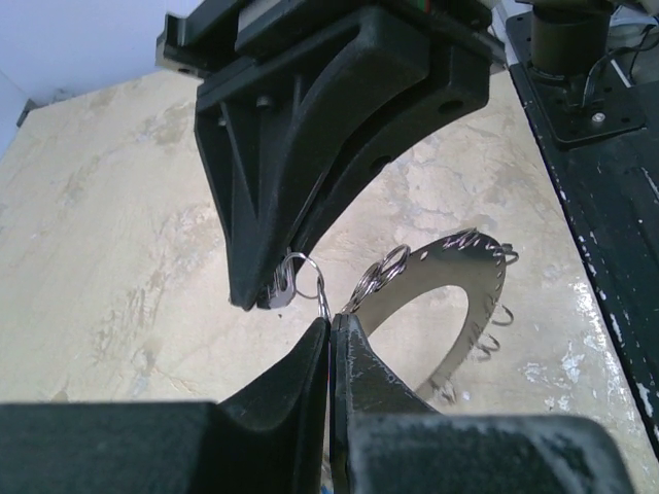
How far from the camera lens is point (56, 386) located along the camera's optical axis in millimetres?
401

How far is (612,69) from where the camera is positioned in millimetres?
378

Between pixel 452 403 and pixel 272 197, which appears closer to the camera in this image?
pixel 272 197

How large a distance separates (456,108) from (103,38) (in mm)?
743

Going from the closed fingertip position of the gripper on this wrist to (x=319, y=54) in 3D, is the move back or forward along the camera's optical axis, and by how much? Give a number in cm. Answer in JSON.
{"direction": "back", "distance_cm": 2.9}

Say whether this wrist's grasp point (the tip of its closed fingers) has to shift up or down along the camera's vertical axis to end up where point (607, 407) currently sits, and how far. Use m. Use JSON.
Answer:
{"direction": "down", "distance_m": 0.070}

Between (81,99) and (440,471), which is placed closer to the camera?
(440,471)

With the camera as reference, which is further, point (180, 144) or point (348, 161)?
point (180, 144)

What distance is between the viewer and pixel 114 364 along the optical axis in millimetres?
393

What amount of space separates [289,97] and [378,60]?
0.048 m

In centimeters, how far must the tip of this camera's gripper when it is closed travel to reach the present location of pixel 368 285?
2.4

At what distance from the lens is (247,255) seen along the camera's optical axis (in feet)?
0.557

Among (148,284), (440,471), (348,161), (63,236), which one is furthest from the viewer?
(63,236)

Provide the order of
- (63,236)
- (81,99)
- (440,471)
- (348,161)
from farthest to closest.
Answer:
(81,99) → (63,236) → (348,161) → (440,471)

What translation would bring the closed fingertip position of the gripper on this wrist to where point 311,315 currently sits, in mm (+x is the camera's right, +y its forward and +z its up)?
(-17, 206, -29)

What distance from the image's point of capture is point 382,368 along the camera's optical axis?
0.099 m

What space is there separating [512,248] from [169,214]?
34.9 cm

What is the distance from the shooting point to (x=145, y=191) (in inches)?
20.51

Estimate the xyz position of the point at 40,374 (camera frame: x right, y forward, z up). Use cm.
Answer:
(-26.1, 41.5, -11.5)

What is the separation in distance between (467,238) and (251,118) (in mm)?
95

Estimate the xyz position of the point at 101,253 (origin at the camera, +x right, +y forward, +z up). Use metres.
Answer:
(-0.240, 0.484, -0.007)

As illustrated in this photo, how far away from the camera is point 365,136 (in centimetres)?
13.9

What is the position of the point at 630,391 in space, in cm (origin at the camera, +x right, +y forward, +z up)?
(18.0, 25.0, -8.7)

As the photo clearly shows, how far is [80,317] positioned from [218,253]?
0.148 meters

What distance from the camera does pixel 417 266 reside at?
0.558ft

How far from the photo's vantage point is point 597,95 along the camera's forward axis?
0.367 meters

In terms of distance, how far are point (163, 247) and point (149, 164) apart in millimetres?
144
